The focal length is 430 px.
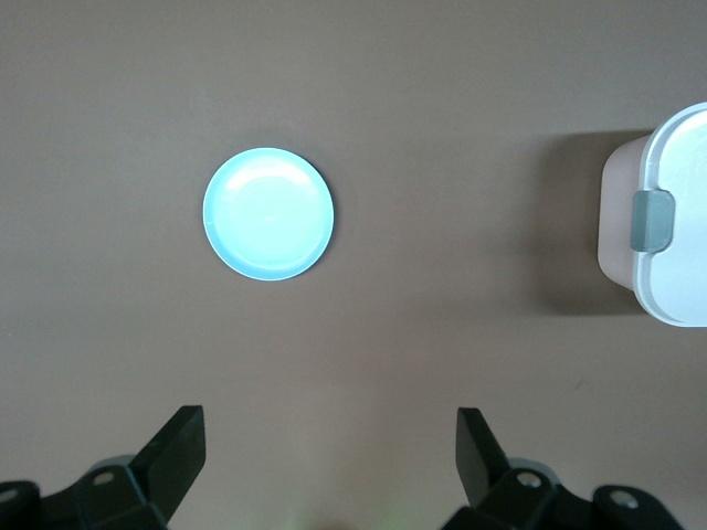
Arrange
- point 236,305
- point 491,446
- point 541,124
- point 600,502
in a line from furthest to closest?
point 236,305 > point 541,124 > point 491,446 > point 600,502

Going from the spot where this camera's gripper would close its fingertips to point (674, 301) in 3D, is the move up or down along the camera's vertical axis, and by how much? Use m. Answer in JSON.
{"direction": "up", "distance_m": 0.028}

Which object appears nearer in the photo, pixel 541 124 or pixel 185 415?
pixel 185 415

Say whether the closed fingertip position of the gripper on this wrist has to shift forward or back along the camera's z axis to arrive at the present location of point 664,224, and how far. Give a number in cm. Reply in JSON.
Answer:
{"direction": "forward", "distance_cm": 27.7}

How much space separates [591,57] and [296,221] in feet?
1.471

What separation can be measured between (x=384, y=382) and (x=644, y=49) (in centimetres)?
57.3

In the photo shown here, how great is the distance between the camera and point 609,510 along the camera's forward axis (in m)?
0.093

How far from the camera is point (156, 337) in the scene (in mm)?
653

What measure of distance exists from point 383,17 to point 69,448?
81.6cm

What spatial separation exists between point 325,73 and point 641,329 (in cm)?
57.8

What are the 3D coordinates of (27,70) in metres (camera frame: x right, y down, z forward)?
(-0.459, -0.278, 0.592)

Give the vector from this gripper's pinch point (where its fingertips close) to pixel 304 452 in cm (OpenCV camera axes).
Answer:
(-7.3, 22.7, 51.2)

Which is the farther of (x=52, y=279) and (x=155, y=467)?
(x=52, y=279)

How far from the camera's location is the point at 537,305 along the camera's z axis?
2.028ft

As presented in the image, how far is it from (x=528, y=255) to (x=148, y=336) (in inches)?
22.75

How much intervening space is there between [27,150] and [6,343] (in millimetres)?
302

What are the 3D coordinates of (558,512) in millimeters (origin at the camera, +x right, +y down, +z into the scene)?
(46, 56, 98)

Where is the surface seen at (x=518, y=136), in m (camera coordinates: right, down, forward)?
(0.219, -0.181, 0.578)

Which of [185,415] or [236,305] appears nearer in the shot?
[185,415]

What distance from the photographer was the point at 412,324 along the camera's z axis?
632mm

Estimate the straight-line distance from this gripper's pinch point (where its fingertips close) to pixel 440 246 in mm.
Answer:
474

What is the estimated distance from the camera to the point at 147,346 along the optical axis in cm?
65.6

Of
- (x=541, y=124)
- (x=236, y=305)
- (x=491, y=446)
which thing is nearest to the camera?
(x=491, y=446)

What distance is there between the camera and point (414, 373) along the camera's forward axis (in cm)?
64.5

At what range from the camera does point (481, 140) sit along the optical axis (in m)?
0.582

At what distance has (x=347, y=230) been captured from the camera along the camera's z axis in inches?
24.09

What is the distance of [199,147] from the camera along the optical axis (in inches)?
23.64
